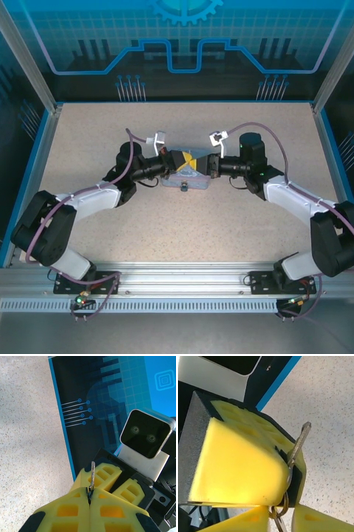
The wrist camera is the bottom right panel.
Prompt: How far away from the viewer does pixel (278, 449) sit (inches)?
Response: 3.7 in

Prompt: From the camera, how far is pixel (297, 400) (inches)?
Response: 21.4 in

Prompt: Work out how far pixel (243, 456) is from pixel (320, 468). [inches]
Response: 12.6 in

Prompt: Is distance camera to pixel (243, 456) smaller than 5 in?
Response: yes

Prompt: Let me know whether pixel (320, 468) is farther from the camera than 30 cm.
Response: yes

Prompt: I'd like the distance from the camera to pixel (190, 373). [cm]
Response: 14.1 cm

